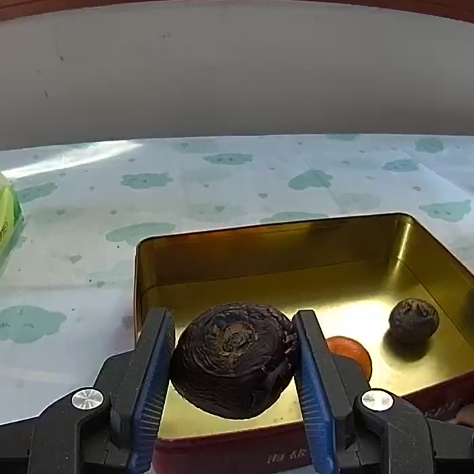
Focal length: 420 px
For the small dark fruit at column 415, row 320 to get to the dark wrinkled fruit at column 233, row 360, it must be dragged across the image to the left.
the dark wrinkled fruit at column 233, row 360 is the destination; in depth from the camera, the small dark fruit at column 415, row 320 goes closer
